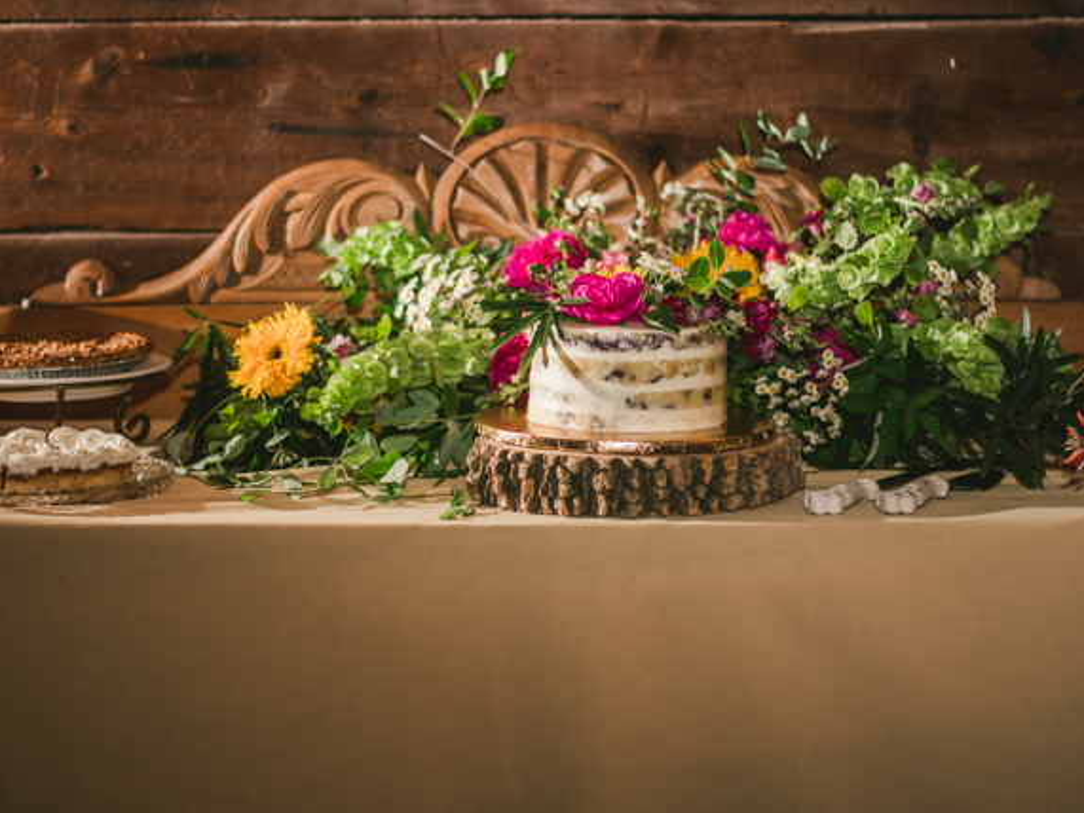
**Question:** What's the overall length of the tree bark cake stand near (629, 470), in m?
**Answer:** 0.34

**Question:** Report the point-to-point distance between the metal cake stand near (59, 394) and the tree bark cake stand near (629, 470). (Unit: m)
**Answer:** 0.69

